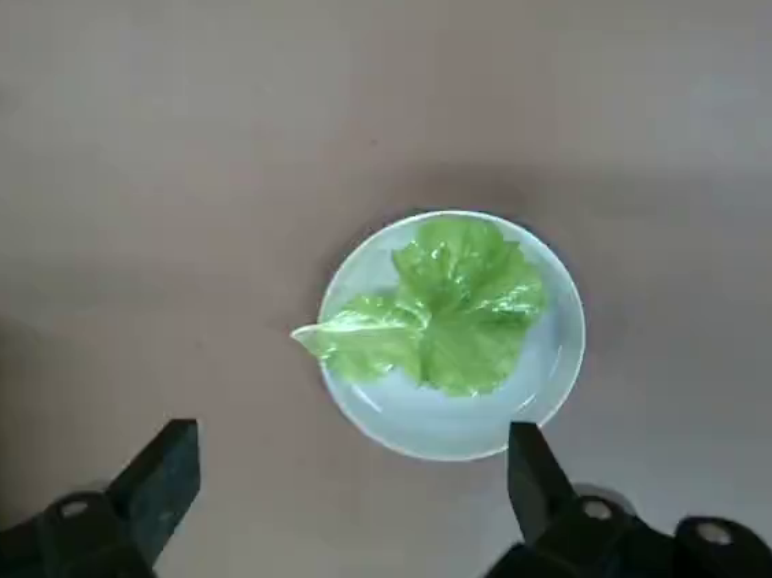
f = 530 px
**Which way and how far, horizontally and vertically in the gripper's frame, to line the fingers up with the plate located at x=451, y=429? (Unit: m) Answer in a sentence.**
Aligning the claw with the plate located at x=451, y=429 in the gripper's frame takes 0.054 meters to the right and 0.107 meters down.

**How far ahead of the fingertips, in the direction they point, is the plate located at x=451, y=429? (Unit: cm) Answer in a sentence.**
For the fingertips to be even with the plate located at x=451, y=429, the arm must advance 22.8 centimeters.

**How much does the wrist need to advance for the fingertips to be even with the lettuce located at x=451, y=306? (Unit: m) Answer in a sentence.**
Measured along the approach axis, the fingertips are short of the lettuce located at x=451, y=306 by 0.214 meters.

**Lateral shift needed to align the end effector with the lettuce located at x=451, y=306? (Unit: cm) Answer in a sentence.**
Centering the tool tip on the lettuce located at x=451, y=306 calls for a sideways translation of 5.1 centimeters to the right.

